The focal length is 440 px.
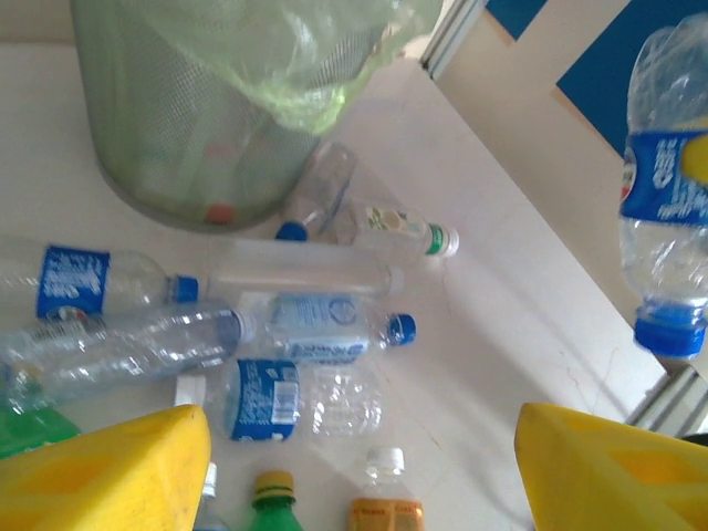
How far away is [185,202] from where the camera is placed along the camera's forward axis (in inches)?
15.77

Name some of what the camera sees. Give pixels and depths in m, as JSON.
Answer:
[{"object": "plastic bottles", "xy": [266, 398], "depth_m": 0.319}]

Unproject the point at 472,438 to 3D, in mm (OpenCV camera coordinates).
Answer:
(122, 179, 445)

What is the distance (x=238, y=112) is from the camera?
31.1 cm

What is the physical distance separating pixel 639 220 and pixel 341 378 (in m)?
0.243

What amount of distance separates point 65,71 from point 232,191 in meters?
0.279

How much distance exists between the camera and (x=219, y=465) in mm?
338

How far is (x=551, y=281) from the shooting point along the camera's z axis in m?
0.647

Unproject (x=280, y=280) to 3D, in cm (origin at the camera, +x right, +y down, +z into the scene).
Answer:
(-6.8, 1.4, 39.8)

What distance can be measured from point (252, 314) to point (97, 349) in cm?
12.5

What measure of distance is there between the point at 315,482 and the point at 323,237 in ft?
0.813

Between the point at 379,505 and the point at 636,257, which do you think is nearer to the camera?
the point at 636,257

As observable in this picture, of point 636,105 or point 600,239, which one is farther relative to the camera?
point 600,239

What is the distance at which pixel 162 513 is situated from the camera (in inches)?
2.92

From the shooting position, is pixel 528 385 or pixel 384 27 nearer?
pixel 384 27

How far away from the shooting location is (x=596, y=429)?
7.6 cm

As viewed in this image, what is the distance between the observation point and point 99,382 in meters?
0.280

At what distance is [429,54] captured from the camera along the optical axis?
88.8cm
